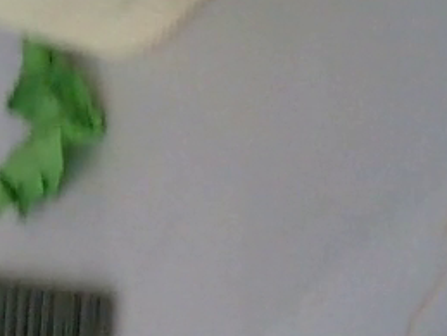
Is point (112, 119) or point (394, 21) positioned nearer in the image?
point (394, 21)

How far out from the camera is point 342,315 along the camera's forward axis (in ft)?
0.794

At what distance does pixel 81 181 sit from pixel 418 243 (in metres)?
0.154

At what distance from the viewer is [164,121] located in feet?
0.963

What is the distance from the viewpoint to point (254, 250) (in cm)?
26.3

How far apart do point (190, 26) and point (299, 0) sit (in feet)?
0.159

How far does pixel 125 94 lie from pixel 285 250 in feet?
0.345

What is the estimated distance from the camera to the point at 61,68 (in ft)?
1.018

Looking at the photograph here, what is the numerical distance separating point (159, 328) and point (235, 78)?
10.7cm

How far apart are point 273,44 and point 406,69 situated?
0.053m

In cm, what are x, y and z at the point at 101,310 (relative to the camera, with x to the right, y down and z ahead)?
(-5.3, 6.2, 28.9)

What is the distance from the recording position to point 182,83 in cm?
29.2

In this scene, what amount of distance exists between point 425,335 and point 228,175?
9.6cm

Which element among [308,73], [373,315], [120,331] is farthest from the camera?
[120,331]

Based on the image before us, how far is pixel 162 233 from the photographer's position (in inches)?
11.23

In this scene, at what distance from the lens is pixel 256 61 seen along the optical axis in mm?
275

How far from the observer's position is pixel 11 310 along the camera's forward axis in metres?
0.310

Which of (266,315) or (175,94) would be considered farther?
(175,94)

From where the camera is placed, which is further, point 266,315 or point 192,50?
point 192,50

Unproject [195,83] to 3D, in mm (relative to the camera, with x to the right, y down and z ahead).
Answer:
(-12, -34, 288)

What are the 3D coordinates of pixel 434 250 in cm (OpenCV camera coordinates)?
(7.0, 2.8, 23.1)

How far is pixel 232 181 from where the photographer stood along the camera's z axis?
27.3 centimetres

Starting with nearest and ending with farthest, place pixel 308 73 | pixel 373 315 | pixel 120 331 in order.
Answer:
pixel 373 315
pixel 308 73
pixel 120 331
